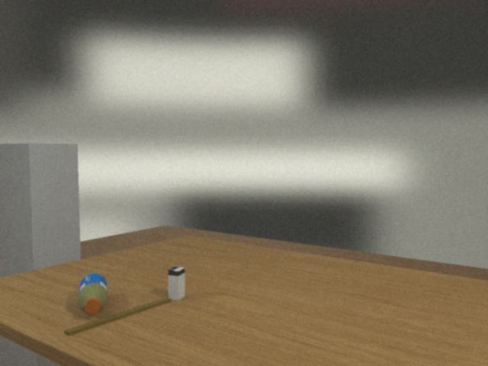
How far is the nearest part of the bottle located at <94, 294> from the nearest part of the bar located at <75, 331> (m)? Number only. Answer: 0.015
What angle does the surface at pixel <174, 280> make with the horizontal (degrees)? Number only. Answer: 90
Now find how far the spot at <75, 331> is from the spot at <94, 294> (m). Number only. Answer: 0.094
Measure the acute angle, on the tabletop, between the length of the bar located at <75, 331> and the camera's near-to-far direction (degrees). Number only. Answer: 40
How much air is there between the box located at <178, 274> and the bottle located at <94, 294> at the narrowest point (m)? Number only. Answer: 0.134
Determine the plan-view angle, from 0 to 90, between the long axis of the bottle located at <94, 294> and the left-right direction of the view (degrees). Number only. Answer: 72
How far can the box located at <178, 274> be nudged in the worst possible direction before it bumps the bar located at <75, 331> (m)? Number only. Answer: 0.008
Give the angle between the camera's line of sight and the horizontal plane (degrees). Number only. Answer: 4
